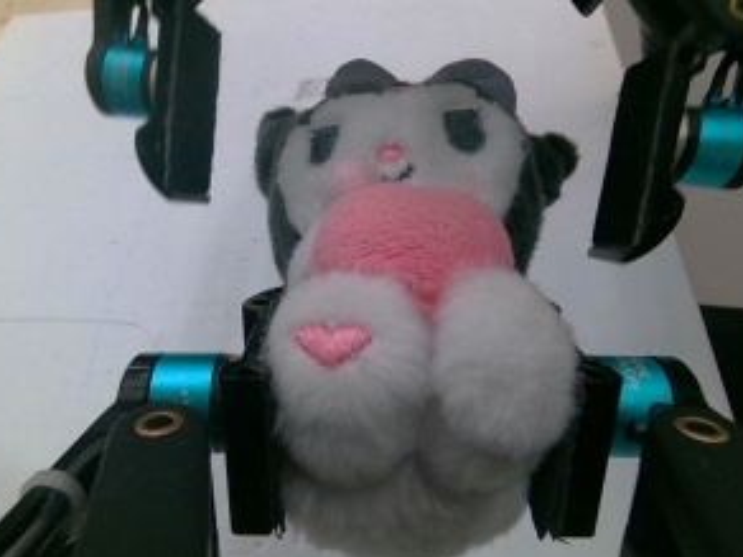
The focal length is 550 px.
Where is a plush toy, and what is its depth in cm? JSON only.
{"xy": [421, 352], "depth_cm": 6.8}
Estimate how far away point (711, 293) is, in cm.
101.6
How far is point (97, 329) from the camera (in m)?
0.30
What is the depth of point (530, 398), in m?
0.07
